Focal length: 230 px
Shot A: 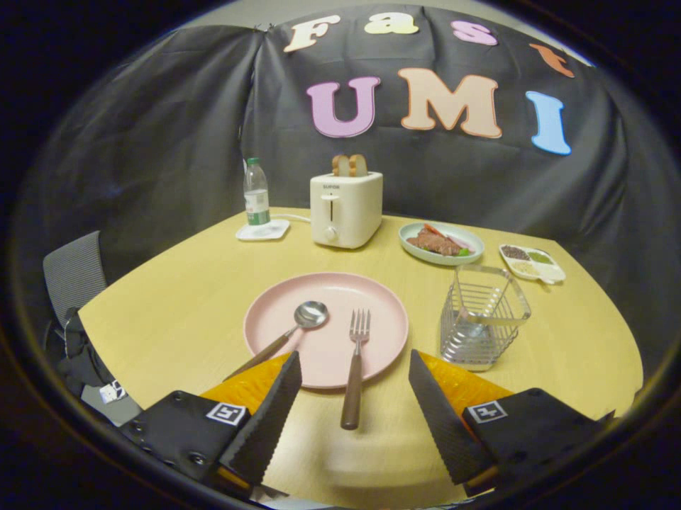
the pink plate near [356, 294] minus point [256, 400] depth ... 0.265 m
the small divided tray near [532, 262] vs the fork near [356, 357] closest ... The fork
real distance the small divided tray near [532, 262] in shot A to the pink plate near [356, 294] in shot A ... 0.418 m
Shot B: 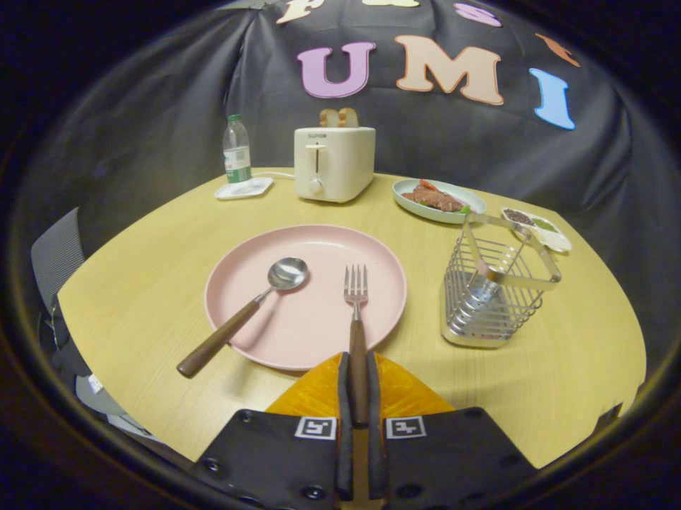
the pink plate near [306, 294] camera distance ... 0.239 m
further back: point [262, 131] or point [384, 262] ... Point [262, 131]
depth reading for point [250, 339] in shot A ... 0.243 m
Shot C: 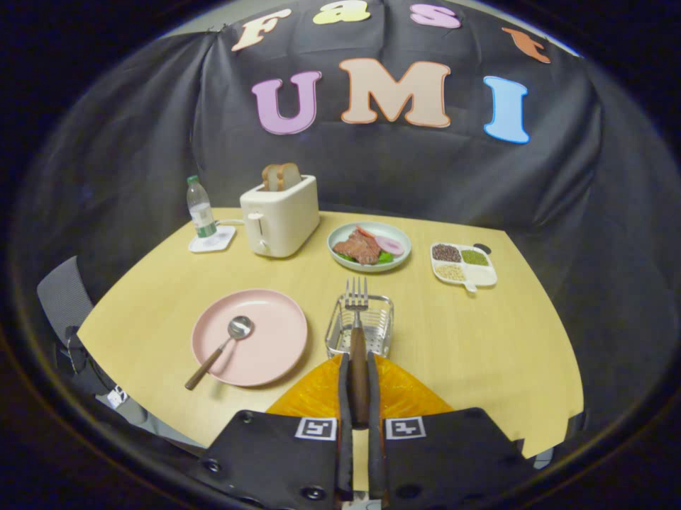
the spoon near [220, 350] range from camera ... 0.300 m
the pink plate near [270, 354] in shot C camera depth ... 0.319 m
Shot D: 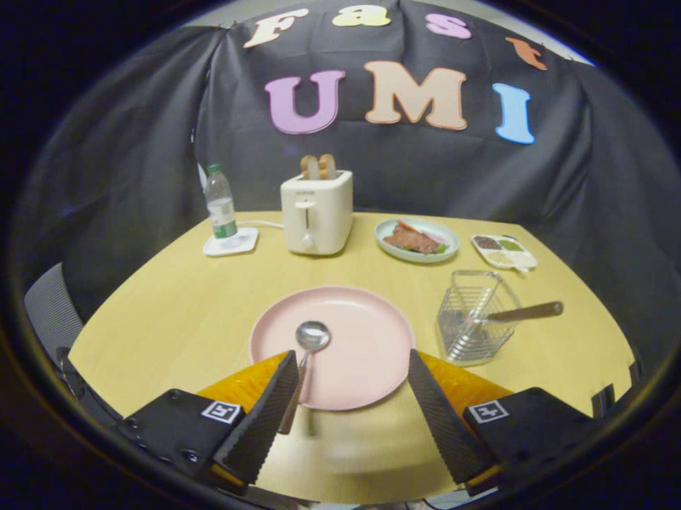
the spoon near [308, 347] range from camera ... 0.267 m
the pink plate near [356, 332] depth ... 0.296 m
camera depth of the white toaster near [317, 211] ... 0.428 m
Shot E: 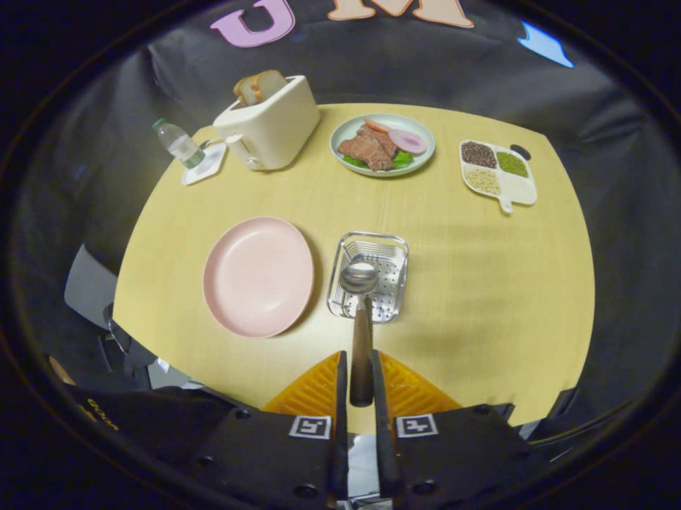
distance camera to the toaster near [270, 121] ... 0.323 m
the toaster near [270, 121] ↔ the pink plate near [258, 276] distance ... 0.304 m
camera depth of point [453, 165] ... 0.377 m
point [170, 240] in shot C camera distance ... 0.646 m
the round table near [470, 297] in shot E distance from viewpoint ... 0.294 m
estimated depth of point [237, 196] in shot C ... 0.917 m
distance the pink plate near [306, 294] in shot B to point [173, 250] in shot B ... 0.272 m
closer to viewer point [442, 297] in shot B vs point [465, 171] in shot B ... Point [442, 297] in shot B
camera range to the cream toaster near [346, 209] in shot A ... 0.453 m
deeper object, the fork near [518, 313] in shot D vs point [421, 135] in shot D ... Point [421, 135] in shot D
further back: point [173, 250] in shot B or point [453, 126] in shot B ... Point [453, 126] in shot B
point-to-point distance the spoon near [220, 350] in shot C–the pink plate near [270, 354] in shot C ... 0.083 m
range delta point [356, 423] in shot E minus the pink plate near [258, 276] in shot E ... -0.112 m
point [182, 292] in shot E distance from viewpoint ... 0.390 m
